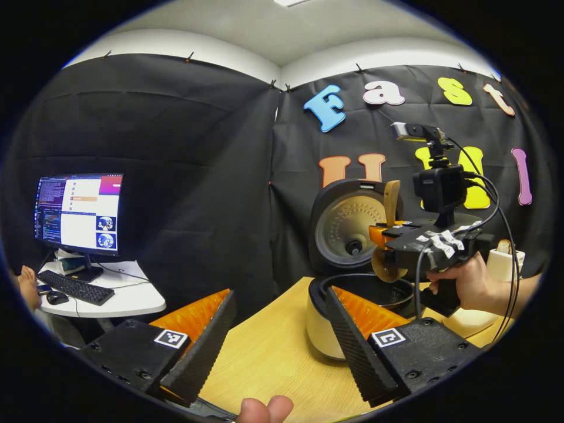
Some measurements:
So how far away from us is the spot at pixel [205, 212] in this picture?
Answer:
78.0cm.
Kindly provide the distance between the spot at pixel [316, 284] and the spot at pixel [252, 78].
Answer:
125.5cm.
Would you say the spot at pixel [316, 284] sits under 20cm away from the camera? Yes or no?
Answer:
No.
